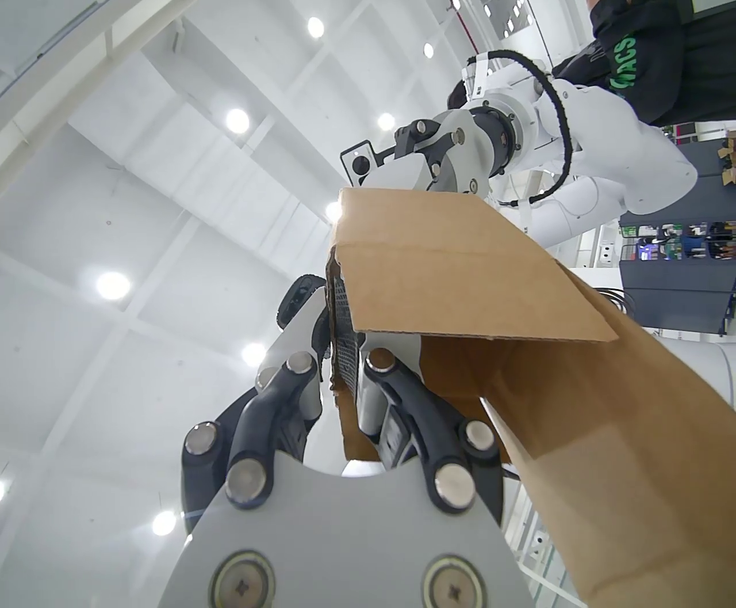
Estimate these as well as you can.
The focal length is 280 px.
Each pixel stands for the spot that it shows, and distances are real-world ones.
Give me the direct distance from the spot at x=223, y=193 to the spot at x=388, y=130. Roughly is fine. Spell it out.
ten feet
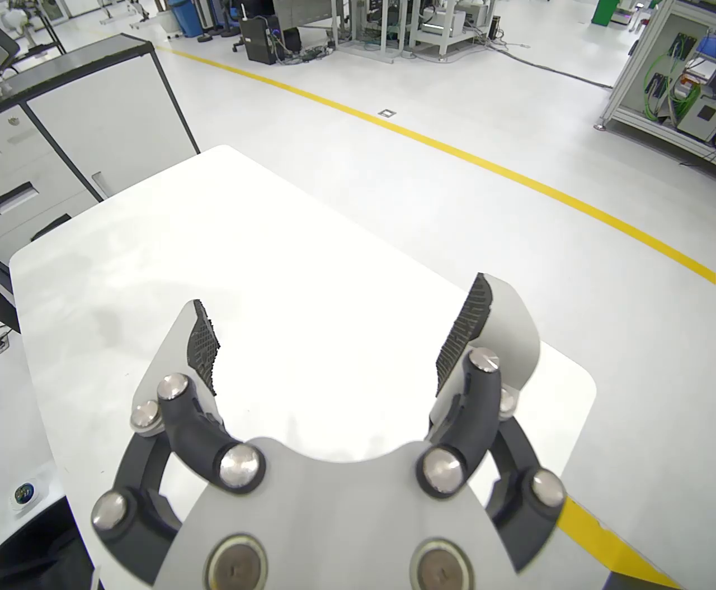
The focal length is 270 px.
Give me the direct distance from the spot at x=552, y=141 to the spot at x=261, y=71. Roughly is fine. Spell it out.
ten feet
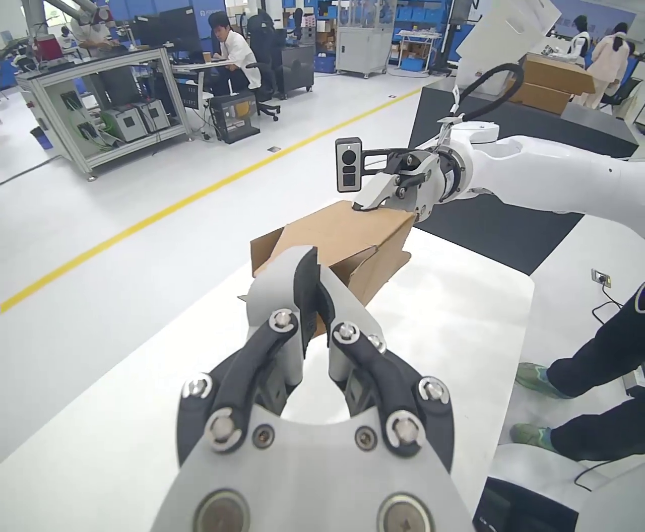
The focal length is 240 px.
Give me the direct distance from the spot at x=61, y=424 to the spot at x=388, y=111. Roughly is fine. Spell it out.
fourteen feet
